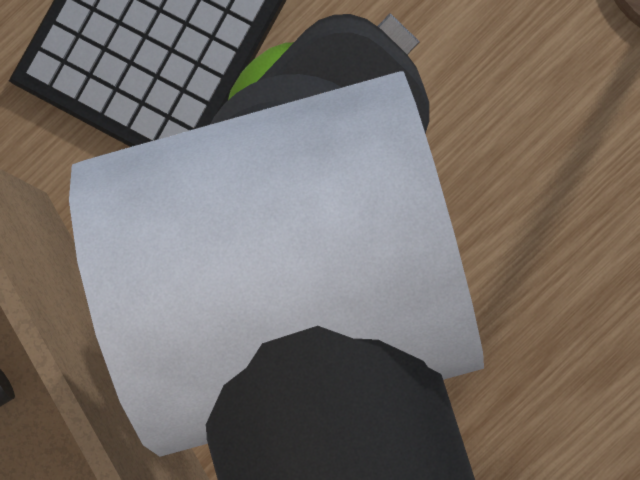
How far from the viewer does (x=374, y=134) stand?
0.38 metres

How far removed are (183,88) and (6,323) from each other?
185 millimetres

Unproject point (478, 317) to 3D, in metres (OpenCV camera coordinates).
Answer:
(0.098, 0.048, 0.863)

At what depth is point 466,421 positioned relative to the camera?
85.7 centimetres

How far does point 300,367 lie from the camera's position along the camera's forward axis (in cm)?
37.3

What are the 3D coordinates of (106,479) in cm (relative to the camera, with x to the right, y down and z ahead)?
(-9.9, 11.1, 64.9)

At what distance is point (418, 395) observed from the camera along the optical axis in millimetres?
381

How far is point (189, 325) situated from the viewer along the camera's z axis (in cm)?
37.3

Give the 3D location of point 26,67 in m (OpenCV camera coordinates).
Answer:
(-0.185, -0.109, 0.886)

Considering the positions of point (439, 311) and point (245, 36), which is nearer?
point (439, 311)

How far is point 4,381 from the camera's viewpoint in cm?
86.6

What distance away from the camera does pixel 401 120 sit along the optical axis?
380mm

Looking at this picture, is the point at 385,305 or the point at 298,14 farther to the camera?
the point at 298,14

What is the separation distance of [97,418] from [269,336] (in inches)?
12.46

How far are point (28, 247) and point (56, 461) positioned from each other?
18.3 cm

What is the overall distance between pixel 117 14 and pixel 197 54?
0.06 metres

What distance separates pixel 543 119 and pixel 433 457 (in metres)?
0.53

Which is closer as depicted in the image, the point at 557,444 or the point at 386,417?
the point at 386,417

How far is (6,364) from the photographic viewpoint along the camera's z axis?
878mm

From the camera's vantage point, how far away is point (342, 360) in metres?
0.37
